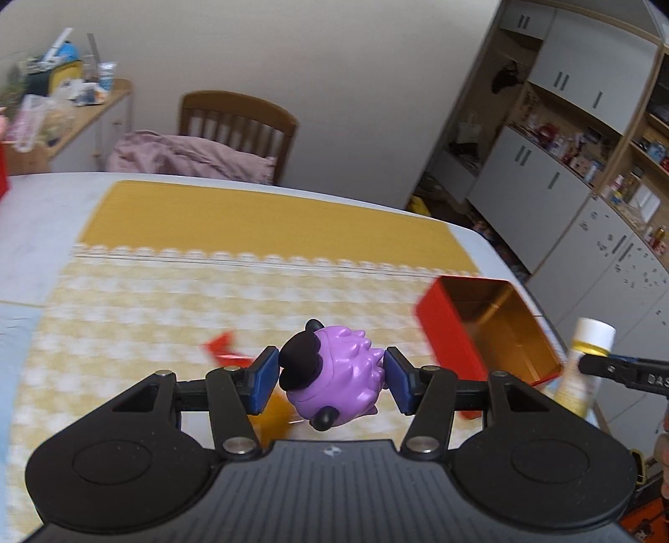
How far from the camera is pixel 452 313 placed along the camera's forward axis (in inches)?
14.06

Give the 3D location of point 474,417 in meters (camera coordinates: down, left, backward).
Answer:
(0.167, -0.172, -0.323)

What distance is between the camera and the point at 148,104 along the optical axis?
86.1 centimetres

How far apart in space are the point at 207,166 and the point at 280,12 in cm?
60.6

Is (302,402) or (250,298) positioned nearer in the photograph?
(302,402)

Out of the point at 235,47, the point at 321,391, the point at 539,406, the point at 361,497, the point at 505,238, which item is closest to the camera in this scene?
the point at 361,497

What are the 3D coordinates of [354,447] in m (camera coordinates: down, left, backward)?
(0.036, -0.005, -0.060)

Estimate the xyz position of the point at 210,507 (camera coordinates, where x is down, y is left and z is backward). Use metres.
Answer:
(0.039, 0.021, -0.040)

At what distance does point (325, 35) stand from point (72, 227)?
1013 millimetres

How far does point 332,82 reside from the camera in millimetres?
1004

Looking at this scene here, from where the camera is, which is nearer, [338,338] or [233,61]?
[338,338]

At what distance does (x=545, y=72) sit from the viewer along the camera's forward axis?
5.337 ft

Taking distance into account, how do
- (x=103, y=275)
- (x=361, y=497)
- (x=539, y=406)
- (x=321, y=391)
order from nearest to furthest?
(x=361, y=497) → (x=539, y=406) → (x=321, y=391) → (x=103, y=275)

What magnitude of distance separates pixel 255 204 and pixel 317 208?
0.111m

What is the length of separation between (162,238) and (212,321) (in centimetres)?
15.5

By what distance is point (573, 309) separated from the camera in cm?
162.7

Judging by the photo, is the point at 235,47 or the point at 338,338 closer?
the point at 338,338

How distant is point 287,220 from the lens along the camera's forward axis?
0.494 m

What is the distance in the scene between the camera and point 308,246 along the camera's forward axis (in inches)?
18.26

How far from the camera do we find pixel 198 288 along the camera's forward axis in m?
0.346

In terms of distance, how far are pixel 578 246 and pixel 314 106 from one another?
1.845 m

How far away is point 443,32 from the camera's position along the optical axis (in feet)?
2.958

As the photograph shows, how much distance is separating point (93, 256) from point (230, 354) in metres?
0.238
